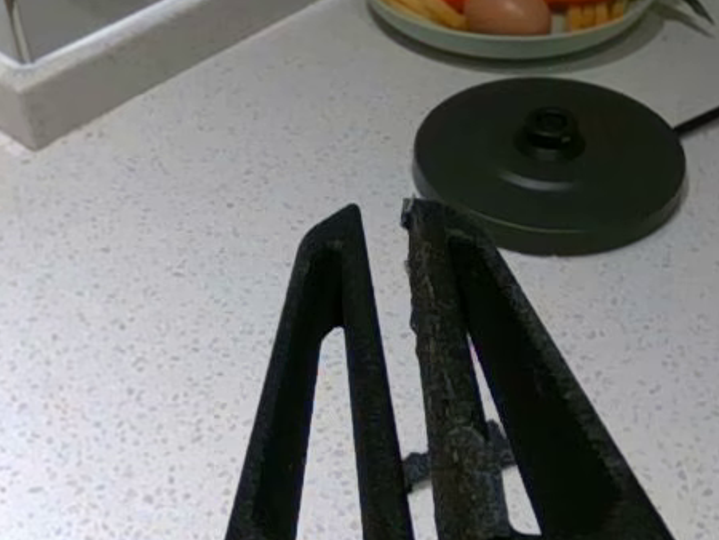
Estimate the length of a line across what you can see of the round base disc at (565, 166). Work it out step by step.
Physical size ~ 13.7 cm
Edges: (414, 166), (684, 166)
Size in pixels = 684 - 414 = 270 px
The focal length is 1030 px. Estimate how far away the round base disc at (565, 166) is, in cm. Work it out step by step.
Depth = focal length * physical size / size in pixels = 1030 * 13.7 / 270 = 52.3 cm
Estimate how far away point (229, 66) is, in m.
0.643
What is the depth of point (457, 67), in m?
0.631
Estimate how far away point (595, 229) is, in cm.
49.2
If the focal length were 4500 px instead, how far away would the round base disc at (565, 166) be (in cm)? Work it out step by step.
Depth = focal length * physical size / size in pixels = 4500 * 13.7 / 270 = 228.3 cm
